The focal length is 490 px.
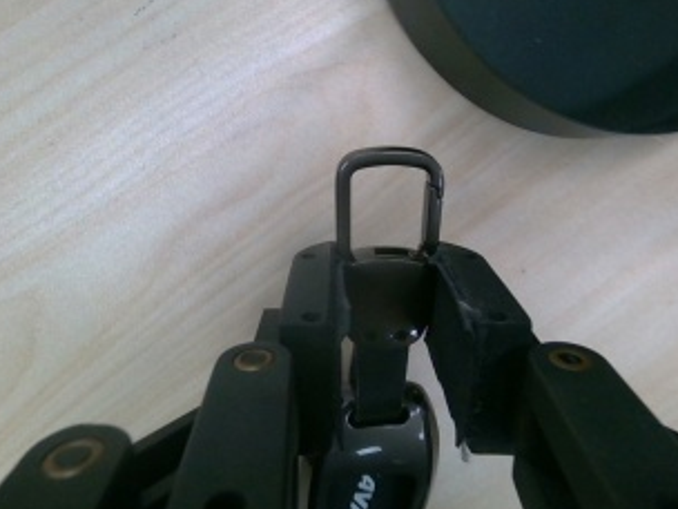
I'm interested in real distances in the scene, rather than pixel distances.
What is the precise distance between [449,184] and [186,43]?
9.0 centimetres

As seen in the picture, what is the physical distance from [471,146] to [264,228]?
0.234ft

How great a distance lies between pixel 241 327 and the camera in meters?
0.157

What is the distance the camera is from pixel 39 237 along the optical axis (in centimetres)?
14.5

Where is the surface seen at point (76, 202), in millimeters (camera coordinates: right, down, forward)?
(-78, -16, 144)

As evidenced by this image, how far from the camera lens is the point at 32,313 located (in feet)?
0.487

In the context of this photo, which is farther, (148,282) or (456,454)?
(456,454)

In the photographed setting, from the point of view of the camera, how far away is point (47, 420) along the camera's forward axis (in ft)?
0.510

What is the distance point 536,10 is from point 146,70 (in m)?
0.120

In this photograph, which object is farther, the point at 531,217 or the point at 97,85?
the point at 531,217

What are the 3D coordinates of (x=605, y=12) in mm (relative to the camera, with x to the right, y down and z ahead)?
(84, -77, 152)

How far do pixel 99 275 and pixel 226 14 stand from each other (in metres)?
0.087

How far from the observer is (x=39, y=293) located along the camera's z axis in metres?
0.148

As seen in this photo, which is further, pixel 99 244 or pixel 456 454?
pixel 456 454

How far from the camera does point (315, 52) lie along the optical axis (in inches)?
5.69

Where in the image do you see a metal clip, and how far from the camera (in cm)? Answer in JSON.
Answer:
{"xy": [391, 195], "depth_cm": 15.5}

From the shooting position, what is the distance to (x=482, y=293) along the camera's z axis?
85 mm

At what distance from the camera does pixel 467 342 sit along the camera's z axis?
78 mm
